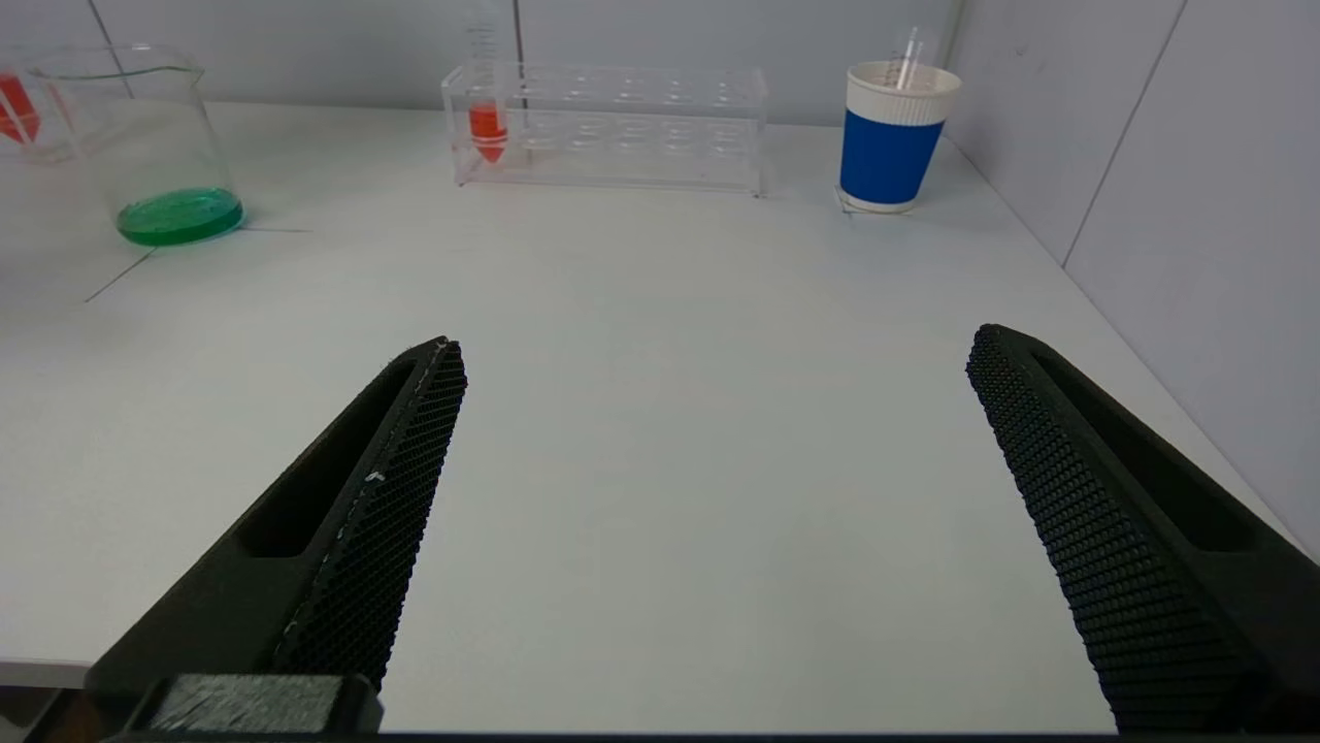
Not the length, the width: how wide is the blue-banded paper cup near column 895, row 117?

About 6.4 centimeters.

